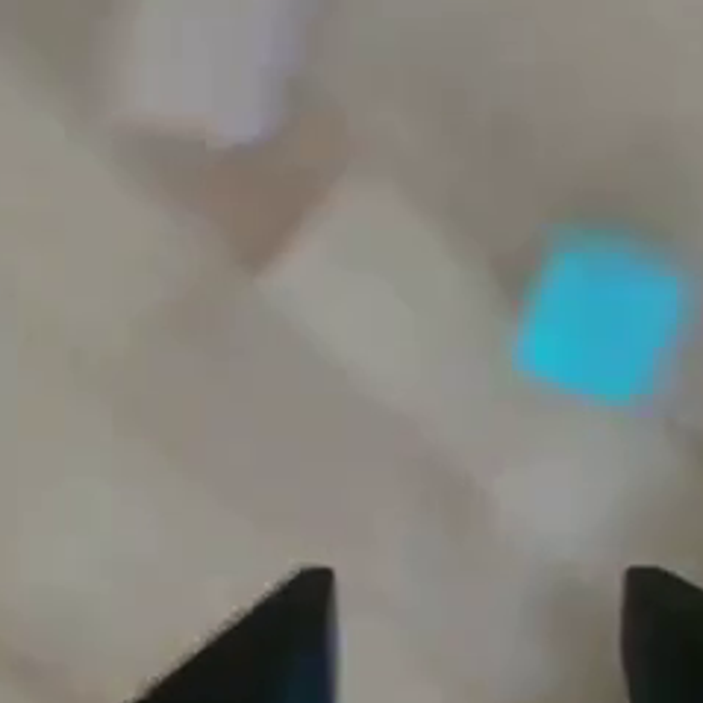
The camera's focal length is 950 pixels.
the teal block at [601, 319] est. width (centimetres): 3.9
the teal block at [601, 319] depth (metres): 0.229
